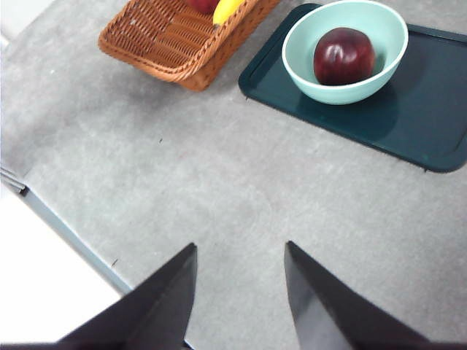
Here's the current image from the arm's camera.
For a straight-on approach to the plum, what lateral and vertical repositioning does the gripper need first? Answer in a sentence.
Move 10.1 cm right and 6.3 cm up.
If the hand keeps moving straight where it points, how far until the fingertips are level with the plum? Tell me briefly.
23.9 cm.
